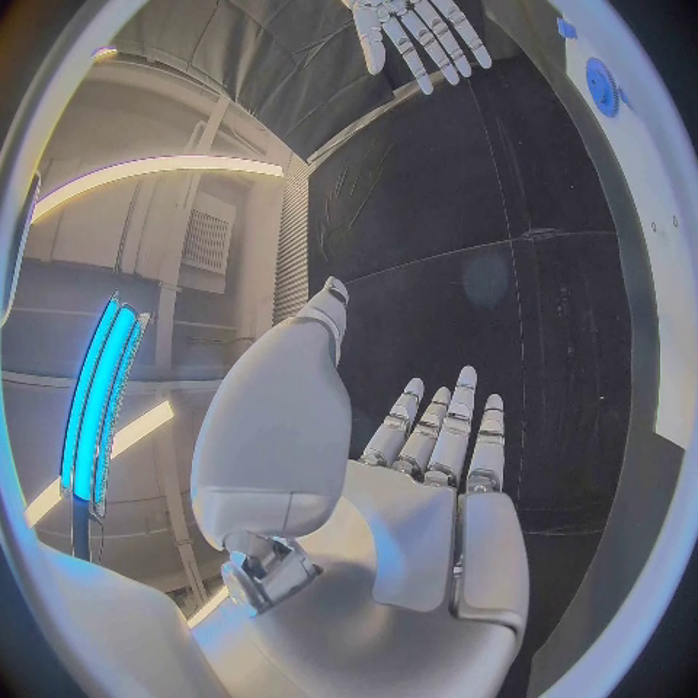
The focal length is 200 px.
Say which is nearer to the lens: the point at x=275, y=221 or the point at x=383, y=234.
The point at x=383, y=234.

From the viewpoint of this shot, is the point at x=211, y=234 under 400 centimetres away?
Yes.

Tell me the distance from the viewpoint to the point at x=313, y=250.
109.6 centimetres.

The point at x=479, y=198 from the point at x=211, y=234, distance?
229.8 centimetres.

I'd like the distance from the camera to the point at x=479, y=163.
50.2 centimetres.

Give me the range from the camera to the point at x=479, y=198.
52.0 centimetres.

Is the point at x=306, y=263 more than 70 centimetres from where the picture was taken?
Yes.

